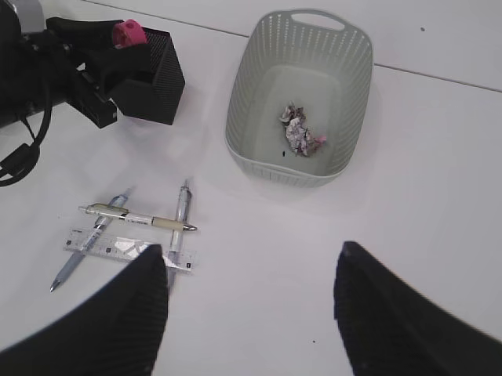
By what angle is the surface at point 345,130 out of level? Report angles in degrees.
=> 79
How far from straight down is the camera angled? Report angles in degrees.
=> 16
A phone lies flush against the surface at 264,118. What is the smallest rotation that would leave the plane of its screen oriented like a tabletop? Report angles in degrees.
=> 0
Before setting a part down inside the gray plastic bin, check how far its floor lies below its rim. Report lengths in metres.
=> 0.087
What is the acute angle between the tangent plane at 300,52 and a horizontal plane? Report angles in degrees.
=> 80
